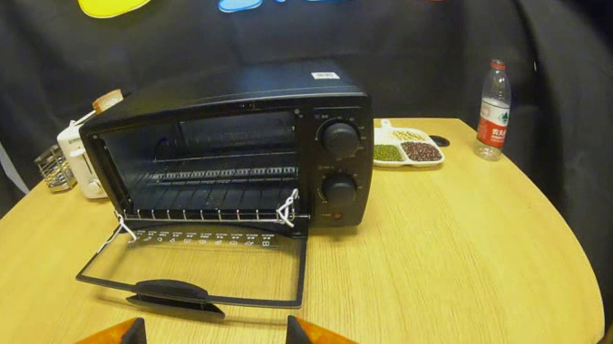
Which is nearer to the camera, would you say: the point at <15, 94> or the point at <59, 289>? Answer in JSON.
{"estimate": "point at <59, 289>"}
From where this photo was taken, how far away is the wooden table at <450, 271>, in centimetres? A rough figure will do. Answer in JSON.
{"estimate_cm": 29}
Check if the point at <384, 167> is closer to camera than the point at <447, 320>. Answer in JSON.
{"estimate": false}
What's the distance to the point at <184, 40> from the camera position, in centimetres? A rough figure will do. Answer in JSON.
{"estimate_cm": 62}
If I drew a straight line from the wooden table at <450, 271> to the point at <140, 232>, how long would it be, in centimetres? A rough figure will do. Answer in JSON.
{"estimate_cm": 39}
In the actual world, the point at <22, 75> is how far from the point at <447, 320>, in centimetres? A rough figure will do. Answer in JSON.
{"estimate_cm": 121}
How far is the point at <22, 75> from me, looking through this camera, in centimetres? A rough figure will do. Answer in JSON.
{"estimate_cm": 55}
